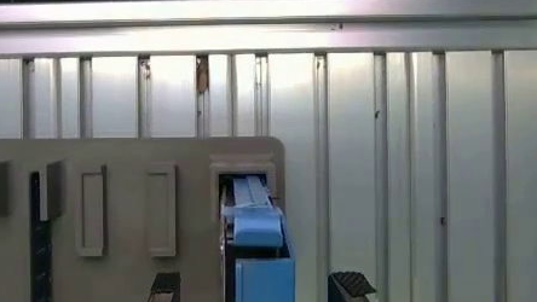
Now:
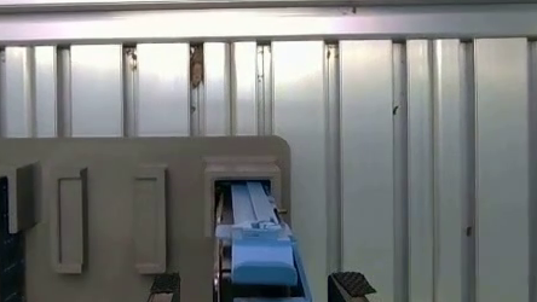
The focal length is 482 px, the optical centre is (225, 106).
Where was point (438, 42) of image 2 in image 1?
[414, 55]
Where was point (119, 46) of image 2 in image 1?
[134, 58]
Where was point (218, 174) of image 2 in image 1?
[221, 169]
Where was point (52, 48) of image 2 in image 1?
[76, 60]
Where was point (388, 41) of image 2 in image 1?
[371, 54]
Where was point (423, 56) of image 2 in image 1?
[401, 66]
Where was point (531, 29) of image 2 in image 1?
[495, 43]
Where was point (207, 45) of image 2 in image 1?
[211, 57]
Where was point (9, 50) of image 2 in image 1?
[37, 61]
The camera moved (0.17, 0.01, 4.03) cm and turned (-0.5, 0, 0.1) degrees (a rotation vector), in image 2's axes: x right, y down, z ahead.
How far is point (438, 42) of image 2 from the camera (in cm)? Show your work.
Match in image 1: (414, 55)
Lens distortion: small
With the camera's turn undone = (414, 55) rotated by (0.5, 0, -0.1) degrees = (414, 50)
Shift in x = 414 - 438 = -24 px
Pixels from centre = 414 - 225 = 189 px
Depth = (focal length × move right - pixels from centre × move ahead) / shift = (482 × 0.17 - 189 × 4.03) / (-24) = (81.94 - 761.67) / (-24) = -679.73 / (-24) = 28.3 cm
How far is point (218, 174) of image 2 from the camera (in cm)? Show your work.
Match in image 1: (221, 169)
Lens distortion: small
With the camera's turn undone = (221, 169) rotated by (0.5, 0, -0.1) degrees = (221, 165)
Shift in y = 165 - 174 = -9 px, too small to triangulate
Depth by eye ≈ 24.2 cm
